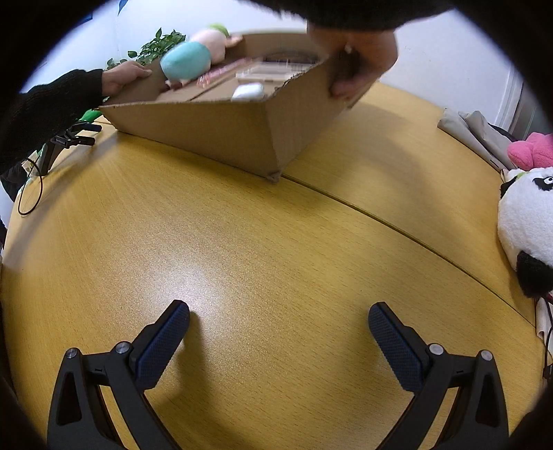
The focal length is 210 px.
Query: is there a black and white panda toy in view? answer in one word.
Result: yes
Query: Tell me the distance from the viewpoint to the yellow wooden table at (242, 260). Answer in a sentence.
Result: Looking through the camera, the yellow wooden table at (242, 260) is about 0.135 metres away.
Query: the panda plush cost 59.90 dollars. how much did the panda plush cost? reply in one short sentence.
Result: the panda plush cost 59.90 dollars.
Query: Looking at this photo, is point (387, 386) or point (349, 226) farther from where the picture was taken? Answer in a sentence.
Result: Looking at point (387, 386) and point (349, 226), the one further back is point (349, 226).
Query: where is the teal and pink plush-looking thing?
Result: in the cardboard box
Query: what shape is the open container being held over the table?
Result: rectangular
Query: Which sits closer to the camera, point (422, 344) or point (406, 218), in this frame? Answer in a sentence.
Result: Of point (422, 344) and point (406, 218), the one in front from the camera's view is point (422, 344).
